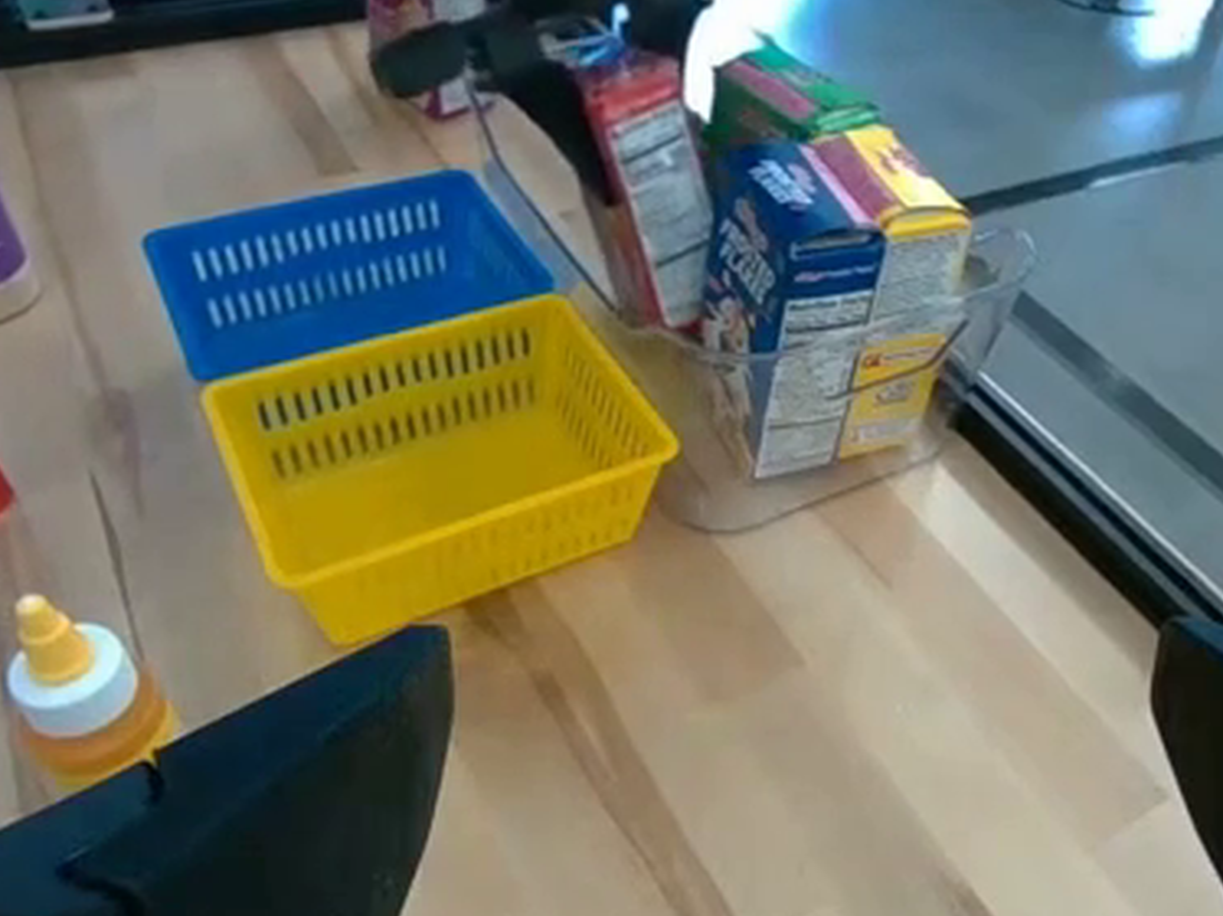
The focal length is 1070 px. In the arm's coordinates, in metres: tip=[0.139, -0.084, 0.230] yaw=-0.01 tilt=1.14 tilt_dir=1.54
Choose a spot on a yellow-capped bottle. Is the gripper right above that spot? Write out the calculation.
Yellow-capped bottle: pixel (76, 685)
Going straight down, the gripper lands: below the picture
Error right in the picture ≈ -0.169 m
Error up in the picture ≈ 0.091 m
Picture right, in the arm's axes = (cos(yaw), sin(yaw)) = (cos(-0.01), sin(-0.01)) = (1.000, -0.010)
Picture up, in the arm's axes = (-sin(yaw), cos(yaw)) = (0.010, 1.000)
Move = error right · picture right + error up · picture up = -0.169 · (1.000, -0.010) + 0.091 · (0.010, 1.000) = (-0.168, 0.093) m
Goal = tip + move = (0.139, -0.084) + (-0.168, 0.093) = (-0.029, 0.009) m
Distance to move = √((-0.168)² + 0.093²) = 0.192 m
Lined up (within 0.02 m)? 0.192 ≥ 0.02, so no
